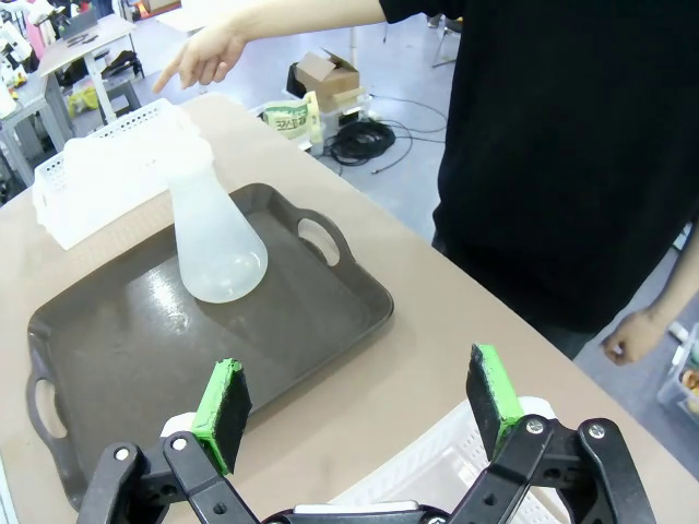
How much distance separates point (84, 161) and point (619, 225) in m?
0.76

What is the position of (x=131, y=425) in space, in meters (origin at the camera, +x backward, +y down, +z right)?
(-0.338, 0.156, -0.222)

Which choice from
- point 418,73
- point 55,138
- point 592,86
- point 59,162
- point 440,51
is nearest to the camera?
point 592,86

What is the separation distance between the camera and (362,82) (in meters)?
2.75

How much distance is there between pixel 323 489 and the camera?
1.000 ft

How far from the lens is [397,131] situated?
2.27 m

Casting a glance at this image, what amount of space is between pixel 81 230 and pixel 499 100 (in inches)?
23.64

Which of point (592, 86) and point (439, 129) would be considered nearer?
point (592, 86)

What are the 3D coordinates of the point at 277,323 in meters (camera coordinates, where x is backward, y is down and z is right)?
(-0.413, 0.055, -0.077)

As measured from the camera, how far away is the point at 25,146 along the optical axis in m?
1.95

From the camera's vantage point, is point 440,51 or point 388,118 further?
point 440,51

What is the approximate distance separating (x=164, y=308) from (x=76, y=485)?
0.23 meters

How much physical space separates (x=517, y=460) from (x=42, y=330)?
542 mm

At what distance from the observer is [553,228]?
42.1cm

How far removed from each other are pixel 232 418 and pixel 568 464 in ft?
0.32

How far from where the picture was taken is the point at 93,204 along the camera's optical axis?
0.49 meters

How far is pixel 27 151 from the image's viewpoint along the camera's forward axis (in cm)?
197.6

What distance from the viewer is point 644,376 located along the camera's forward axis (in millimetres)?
1204

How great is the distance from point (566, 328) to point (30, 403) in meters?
0.70

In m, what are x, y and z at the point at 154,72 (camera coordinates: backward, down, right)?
(-3.360, -2.046, -2.016)

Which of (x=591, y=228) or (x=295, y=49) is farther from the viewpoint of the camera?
(x=295, y=49)

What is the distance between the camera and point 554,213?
0.41 m

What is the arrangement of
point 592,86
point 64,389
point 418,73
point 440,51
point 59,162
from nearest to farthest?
point 592,86
point 64,389
point 59,162
point 418,73
point 440,51
